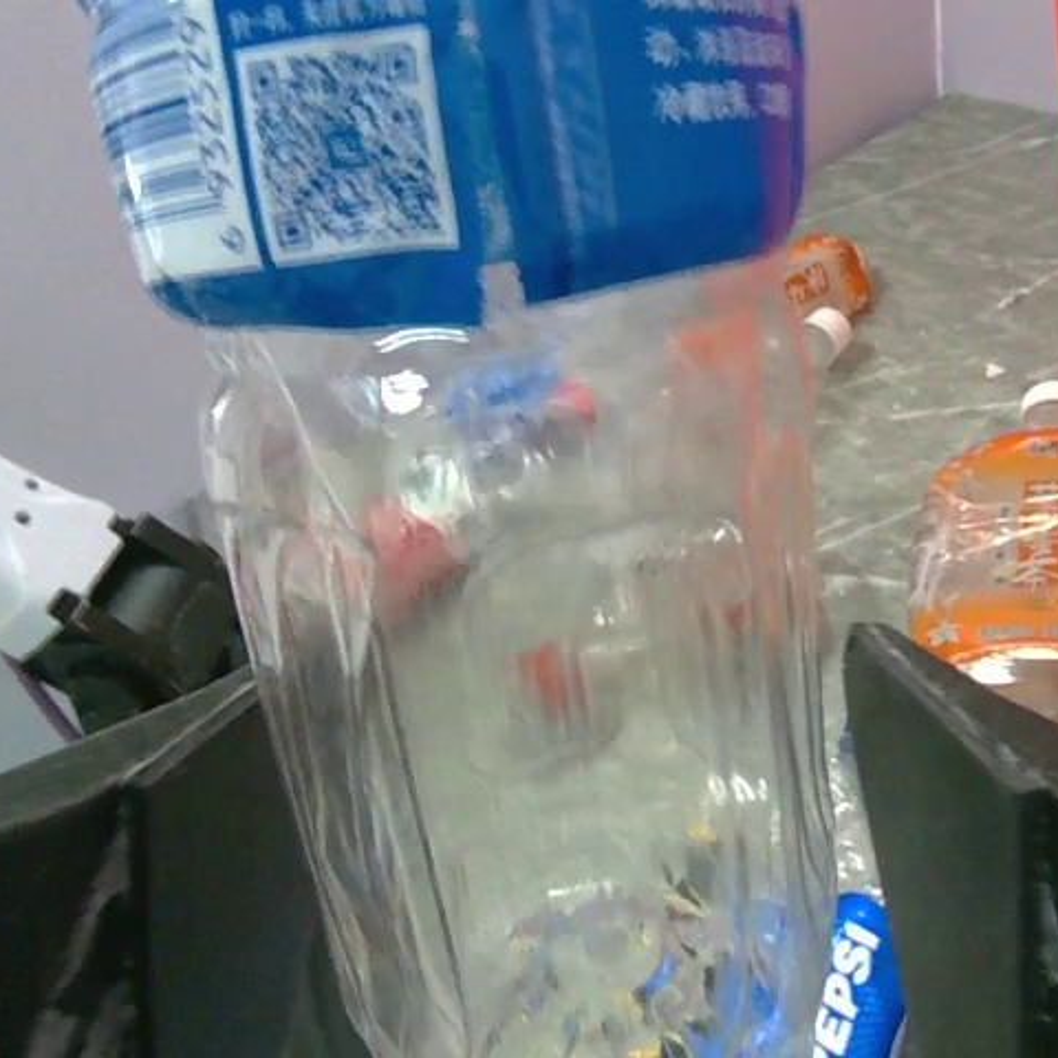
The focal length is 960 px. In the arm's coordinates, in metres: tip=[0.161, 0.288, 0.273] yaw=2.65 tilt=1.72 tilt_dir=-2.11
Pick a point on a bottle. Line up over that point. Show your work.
Bottle: at (1052, 541)
Where the gripper would land: below the picture
Offset right in the picture ≈ 0.115 m
Offset up in the picture ≈ 0.184 m
Picture right, in the arm's axes = (cos(yaw), sin(yaw)) = (cos(2.65), sin(2.65)) = (-0.882, 0.472)
Picture up, in the arm's axes = (-sin(yaw), cos(yaw)) = (-0.472, -0.882)
Move = offset right × picture right + offset up × picture up = 0.115 × (-0.882, 0.472) + 0.184 × (-0.472, -0.882) = (-0.188, -0.108) m
Target = tip + move = (0.161, 0.288) + (-0.188, -0.108) = (-0.027, 0.180) m
Distance to move = √((-0.188)² + (-0.108)²) = 0.217 m
Lined up to begin with (within 0.02 m)? 0.217 ≥ 0.02, so no
